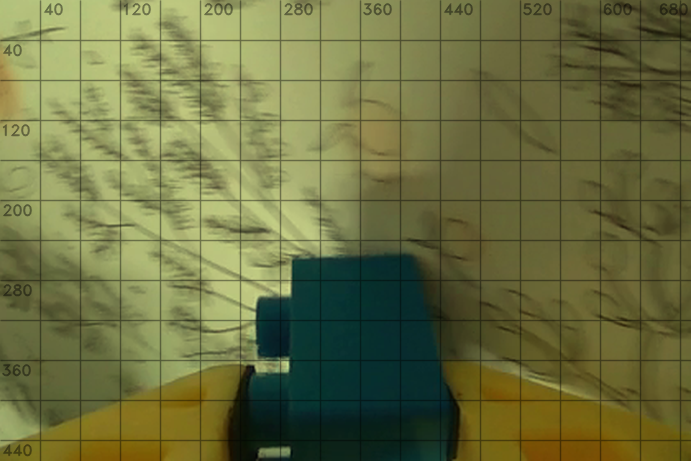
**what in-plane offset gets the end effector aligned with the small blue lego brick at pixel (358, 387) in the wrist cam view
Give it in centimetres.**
0.2 cm to the right, then 1.0 cm up

